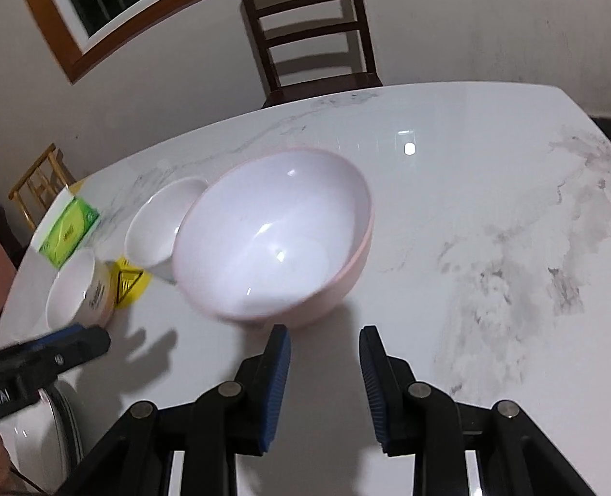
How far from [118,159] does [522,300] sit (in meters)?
1.550

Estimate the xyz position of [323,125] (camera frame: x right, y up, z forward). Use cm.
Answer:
(2.5, 17.5, 39.9)

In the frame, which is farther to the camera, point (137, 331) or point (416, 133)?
point (416, 133)

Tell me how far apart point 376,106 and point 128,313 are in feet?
1.432

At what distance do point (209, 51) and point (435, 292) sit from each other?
3.502ft

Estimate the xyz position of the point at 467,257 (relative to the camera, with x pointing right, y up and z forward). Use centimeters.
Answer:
(13.8, -0.8, 22.7)

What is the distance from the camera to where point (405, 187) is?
292mm

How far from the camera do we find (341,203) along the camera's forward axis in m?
0.244

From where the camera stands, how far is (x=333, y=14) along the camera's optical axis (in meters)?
0.750

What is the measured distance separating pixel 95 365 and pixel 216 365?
0.188 metres

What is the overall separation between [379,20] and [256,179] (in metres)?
0.899

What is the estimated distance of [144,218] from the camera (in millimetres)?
304

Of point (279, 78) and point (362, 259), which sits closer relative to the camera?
point (362, 259)

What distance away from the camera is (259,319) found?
0.161 metres

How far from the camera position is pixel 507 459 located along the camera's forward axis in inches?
1.75

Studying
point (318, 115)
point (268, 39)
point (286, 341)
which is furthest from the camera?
point (268, 39)

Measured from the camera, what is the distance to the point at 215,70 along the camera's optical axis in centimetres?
91.3

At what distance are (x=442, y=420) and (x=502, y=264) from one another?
0.204 metres

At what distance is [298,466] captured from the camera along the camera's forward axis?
0.172 metres

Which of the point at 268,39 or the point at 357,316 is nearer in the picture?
the point at 357,316

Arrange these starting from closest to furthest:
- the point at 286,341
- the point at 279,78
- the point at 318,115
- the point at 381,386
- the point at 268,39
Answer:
the point at 381,386 → the point at 286,341 → the point at 318,115 → the point at 268,39 → the point at 279,78

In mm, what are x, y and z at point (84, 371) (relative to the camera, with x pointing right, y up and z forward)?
(-283, -152, 274)

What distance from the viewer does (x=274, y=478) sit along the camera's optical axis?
17.0 centimetres
